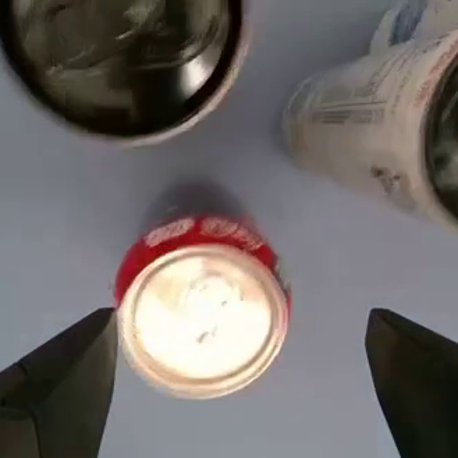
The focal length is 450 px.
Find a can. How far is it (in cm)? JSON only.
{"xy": [203, 297], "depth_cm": 14.0}
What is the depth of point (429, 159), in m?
0.10
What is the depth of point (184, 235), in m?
0.14
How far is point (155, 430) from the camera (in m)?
0.30
